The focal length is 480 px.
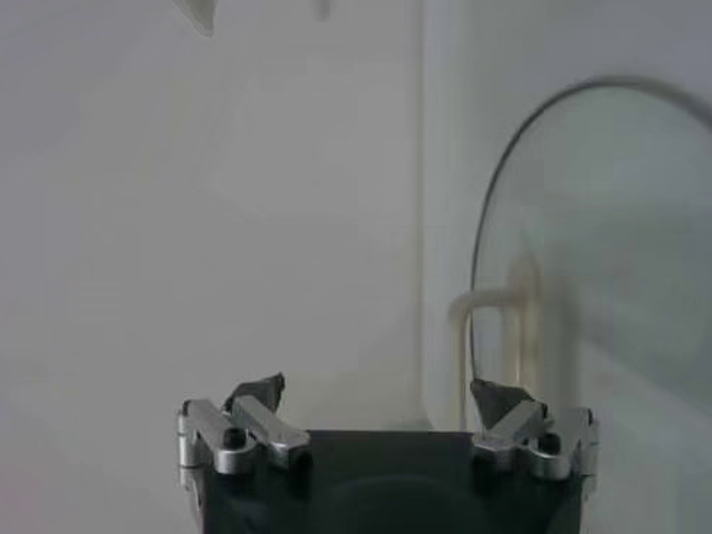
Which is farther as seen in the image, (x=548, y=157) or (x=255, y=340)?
(x=255, y=340)

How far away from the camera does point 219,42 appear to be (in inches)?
19.47

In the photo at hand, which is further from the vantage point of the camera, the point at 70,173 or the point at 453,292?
the point at 70,173

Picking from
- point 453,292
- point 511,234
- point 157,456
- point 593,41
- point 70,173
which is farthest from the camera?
point 157,456

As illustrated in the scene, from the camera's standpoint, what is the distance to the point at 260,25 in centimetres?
49.4

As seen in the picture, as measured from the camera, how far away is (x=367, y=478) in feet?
0.466

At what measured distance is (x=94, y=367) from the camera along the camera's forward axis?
1.862ft

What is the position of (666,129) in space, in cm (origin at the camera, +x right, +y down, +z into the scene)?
(11.7, -5.1, 17.7)

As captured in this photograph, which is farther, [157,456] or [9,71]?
[157,456]

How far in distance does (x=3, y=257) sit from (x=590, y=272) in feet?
1.919

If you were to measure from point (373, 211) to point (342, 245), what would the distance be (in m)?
0.054

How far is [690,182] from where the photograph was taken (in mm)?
167

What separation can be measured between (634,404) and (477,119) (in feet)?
0.779

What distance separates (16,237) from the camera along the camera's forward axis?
1.713ft

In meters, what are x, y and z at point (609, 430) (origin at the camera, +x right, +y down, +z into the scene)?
(0.119, 0.076, 0.220)

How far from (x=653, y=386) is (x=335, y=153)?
0.411 m

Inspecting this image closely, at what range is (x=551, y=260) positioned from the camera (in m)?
0.264

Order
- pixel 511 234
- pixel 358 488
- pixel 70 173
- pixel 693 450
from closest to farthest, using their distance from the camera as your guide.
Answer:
1. pixel 358 488
2. pixel 693 450
3. pixel 511 234
4. pixel 70 173

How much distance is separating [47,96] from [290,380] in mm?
410

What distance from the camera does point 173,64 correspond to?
1.625 feet

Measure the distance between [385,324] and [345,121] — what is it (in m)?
0.244

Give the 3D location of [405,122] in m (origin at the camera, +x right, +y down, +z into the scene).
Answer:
(0.055, -0.160, 0.531)

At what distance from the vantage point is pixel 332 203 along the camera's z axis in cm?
54.7
